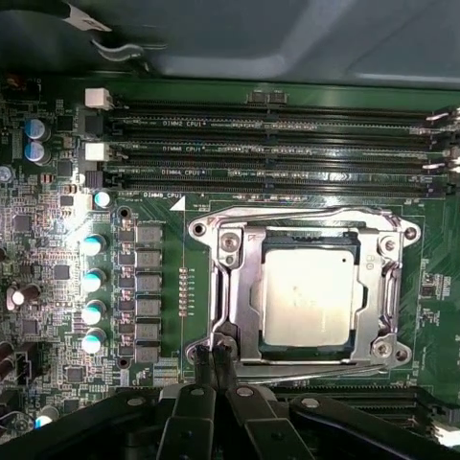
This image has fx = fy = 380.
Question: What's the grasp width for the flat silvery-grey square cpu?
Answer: 1.6 inches

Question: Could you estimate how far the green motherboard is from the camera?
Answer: 6.4 inches

